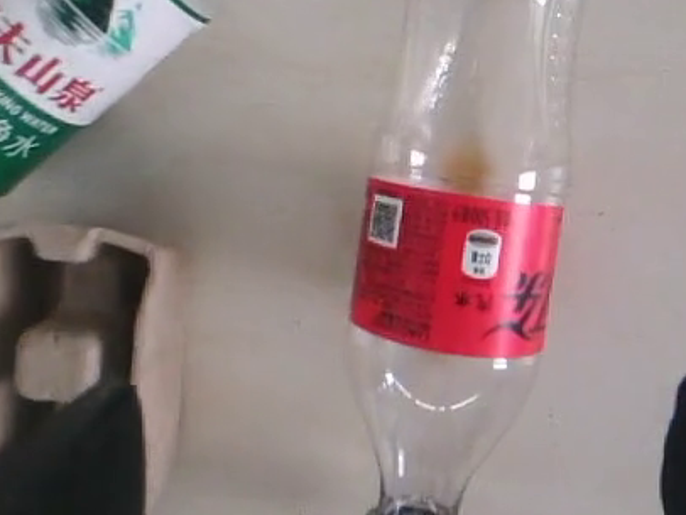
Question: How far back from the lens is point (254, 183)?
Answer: 29.8 centimeters

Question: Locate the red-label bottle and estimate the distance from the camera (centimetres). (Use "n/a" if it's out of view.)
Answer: (455, 284), 23.1 centimeters

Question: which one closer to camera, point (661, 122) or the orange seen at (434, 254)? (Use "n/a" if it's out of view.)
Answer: n/a

